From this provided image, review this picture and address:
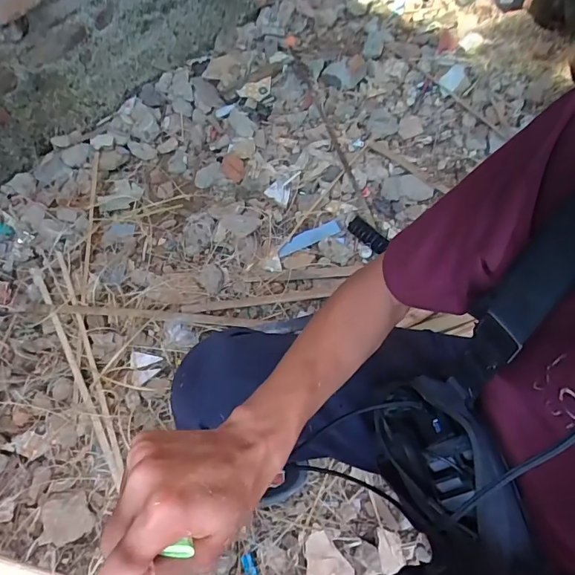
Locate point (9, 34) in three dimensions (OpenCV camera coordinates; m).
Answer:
(-0.774, -0.703, 1.255)

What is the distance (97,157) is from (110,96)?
0.852ft

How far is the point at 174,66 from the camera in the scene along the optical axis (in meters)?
1.711

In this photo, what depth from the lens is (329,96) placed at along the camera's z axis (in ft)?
5.126

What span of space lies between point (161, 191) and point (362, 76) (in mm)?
826

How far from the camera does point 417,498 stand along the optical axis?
0.431 m

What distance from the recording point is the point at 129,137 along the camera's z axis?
4.957ft

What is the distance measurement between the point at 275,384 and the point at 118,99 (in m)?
1.517

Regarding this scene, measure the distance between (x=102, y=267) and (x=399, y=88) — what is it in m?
1.172

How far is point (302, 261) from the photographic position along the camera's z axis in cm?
120.4

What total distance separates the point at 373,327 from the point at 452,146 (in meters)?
1.147

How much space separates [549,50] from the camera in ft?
5.378

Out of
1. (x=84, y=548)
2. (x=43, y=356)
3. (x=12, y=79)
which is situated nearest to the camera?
(x=84, y=548)

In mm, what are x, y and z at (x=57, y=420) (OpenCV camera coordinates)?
(-524, 302, 1027)

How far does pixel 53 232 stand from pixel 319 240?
0.757 meters

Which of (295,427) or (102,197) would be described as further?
(102,197)

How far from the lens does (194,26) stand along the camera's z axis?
1738mm

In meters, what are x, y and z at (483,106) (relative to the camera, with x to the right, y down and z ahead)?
(0.648, -0.598, 1.493)

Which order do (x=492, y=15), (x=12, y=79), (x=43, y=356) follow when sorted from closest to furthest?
(x=43, y=356) → (x=12, y=79) → (x=492, y=15)

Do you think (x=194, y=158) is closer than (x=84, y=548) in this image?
No

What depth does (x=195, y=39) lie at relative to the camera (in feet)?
5.747

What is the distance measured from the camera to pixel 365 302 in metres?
0.475

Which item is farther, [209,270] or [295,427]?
[209,270]
